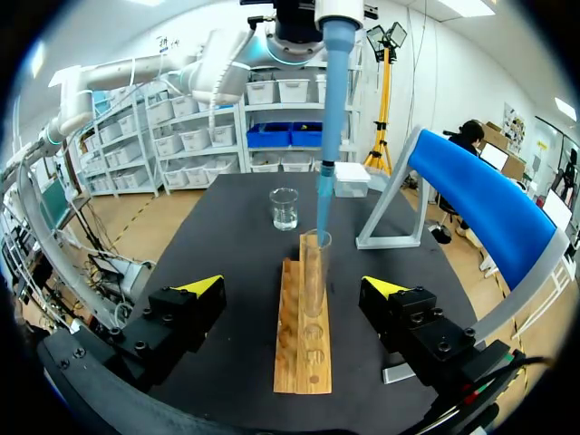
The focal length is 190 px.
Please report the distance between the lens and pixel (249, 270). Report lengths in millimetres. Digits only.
357
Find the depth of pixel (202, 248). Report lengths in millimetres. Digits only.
403
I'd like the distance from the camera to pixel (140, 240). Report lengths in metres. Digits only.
1.462
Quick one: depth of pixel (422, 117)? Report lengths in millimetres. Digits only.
1915
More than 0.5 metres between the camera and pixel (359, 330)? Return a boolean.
False
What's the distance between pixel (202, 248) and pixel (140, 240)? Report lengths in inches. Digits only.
67.6
